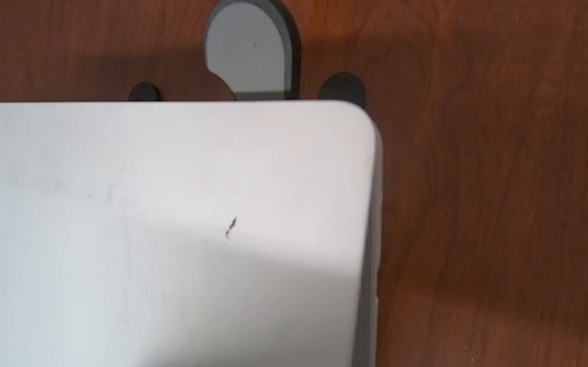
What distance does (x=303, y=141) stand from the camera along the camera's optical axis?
0.093 metres

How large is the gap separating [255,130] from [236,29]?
0.096ft

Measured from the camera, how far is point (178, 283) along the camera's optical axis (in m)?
0.094

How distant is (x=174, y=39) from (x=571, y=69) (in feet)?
0.919

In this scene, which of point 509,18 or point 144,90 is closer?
point 509,18

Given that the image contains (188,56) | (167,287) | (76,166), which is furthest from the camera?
(188,56)

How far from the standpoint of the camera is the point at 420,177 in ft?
0.648

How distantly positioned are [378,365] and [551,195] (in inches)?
4.85

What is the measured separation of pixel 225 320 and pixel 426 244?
13.8 centimetres

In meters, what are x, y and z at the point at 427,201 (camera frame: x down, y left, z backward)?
(0.010, -0.076, -0.193)

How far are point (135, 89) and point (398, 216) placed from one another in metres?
0.244

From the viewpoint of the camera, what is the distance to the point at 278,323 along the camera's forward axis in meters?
0.082

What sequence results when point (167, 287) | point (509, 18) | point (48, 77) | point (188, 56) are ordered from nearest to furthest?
point (167, 287)
point (509, 18)
point (188, 56)
point (48, 77)

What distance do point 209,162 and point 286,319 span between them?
0.153 ft

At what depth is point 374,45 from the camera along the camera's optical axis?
0.747 ft

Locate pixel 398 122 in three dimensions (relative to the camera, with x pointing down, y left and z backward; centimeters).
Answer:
(-3.3, -6.3, -21.0)

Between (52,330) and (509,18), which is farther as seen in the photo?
(509,18)

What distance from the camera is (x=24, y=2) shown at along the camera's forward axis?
1.348 ft

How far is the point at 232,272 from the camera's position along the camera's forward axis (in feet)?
0.293

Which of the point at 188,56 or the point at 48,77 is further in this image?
the point at 48,77

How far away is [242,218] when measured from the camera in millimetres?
92

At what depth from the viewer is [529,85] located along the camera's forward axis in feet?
0.608

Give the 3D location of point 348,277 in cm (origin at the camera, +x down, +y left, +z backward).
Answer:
(2.1, -1.3, -8.0)
